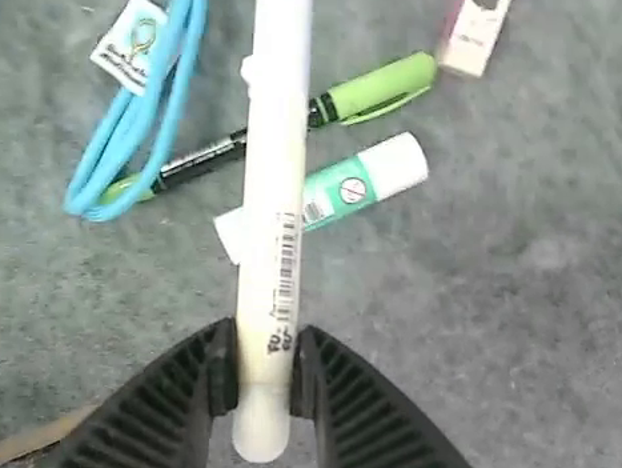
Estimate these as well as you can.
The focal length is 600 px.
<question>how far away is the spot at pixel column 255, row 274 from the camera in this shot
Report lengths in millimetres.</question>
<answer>135</answer>
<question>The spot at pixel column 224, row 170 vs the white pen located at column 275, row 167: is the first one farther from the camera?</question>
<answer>yes</answer>
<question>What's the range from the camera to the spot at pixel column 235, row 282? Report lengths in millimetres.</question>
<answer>242</answer>
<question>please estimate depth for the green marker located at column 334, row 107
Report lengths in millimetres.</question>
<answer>224</answer>
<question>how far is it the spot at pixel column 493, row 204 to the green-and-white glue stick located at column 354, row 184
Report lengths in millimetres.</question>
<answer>64</answer>
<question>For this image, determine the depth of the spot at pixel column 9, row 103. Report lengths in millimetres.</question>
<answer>224</answer>
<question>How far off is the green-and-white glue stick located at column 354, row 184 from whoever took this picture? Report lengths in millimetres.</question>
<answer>222</answer>
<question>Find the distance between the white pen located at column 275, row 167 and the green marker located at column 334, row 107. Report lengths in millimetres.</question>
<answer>96</answer>
